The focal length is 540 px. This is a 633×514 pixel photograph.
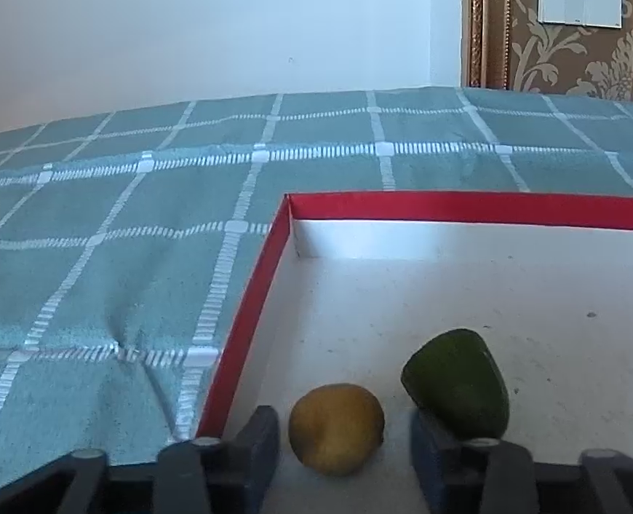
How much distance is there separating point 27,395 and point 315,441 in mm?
130

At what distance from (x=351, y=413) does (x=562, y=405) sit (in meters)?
0.082

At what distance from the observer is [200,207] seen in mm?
330

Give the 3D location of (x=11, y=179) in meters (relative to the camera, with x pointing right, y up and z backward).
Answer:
(-0.259, 0.068, -0.405)

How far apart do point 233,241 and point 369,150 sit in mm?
146

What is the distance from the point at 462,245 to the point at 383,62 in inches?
23.74

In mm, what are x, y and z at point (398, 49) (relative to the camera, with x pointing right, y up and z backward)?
(121, 317, -779)

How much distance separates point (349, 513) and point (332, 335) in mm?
85

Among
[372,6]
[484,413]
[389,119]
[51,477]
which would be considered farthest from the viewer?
[372,6]

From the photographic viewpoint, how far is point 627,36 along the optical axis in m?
0.755

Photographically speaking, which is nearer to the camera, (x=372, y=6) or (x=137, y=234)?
(x=137, y=234)

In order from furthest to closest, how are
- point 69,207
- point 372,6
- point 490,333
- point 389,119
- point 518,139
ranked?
point 372,6 > point 389,119 > point 518,139 > point 69,207 > point 490,333

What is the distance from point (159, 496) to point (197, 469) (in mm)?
12

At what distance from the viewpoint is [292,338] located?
0.220 metres

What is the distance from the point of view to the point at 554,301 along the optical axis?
0.225 meters

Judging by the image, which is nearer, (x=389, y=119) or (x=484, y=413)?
(x=484, y=413)

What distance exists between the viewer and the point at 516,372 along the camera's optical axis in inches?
7.58

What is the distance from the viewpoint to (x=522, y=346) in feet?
0.670

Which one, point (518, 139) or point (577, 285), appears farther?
point (518, 139)

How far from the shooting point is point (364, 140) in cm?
41.3

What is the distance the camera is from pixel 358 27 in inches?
29.47

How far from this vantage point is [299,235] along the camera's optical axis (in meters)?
0.266

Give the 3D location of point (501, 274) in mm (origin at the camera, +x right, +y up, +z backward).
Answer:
(87, -8, -245)
